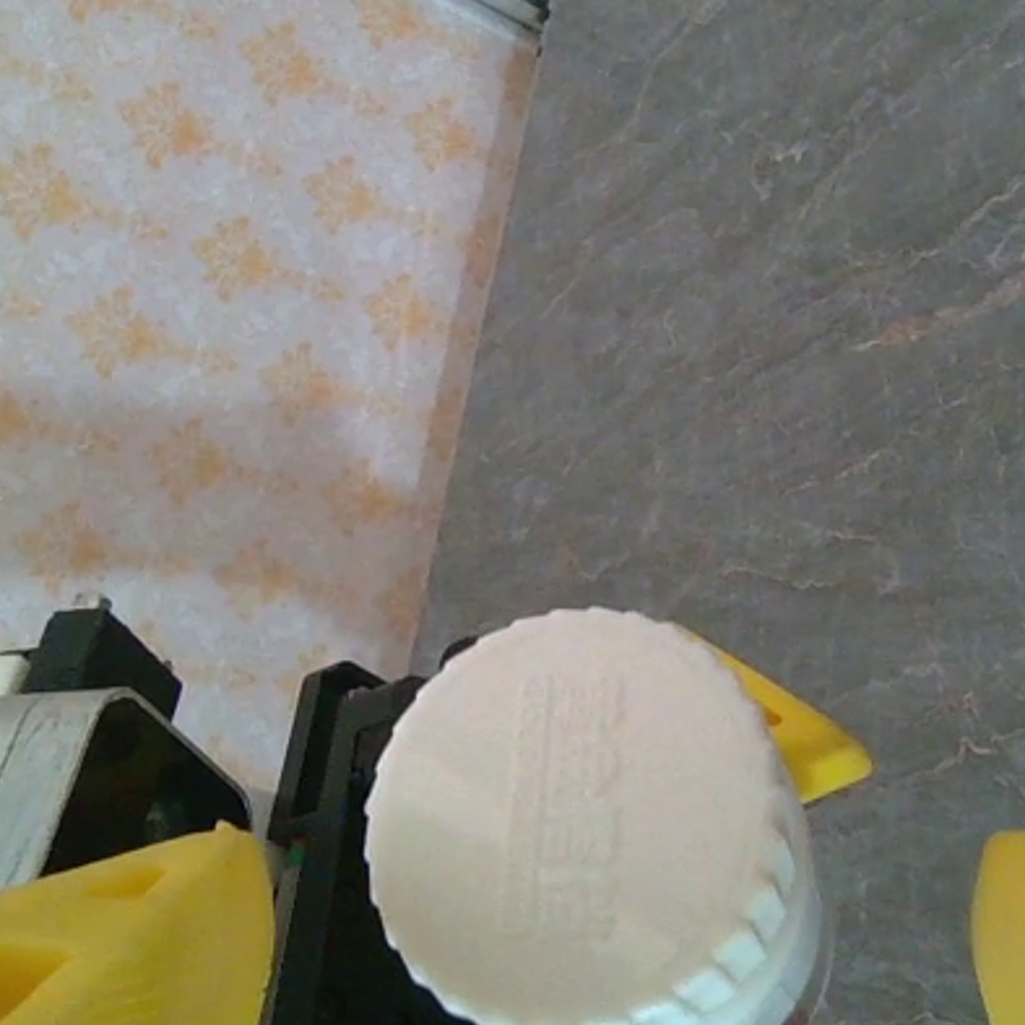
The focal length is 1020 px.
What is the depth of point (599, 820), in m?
0.09
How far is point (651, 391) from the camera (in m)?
0.54
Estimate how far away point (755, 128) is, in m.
0.51
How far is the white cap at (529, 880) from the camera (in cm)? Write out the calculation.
Physical size: about 3.9 cm
Opposite edges: (388, 937), (786, 777)
Size in pixels = sqrt((786 - 388)^2 + (937 - 777)^2) = 429 px
Depth = focal length * physical size / size in pixels = 1020 * 3.9 / 429 = 9.3 cm
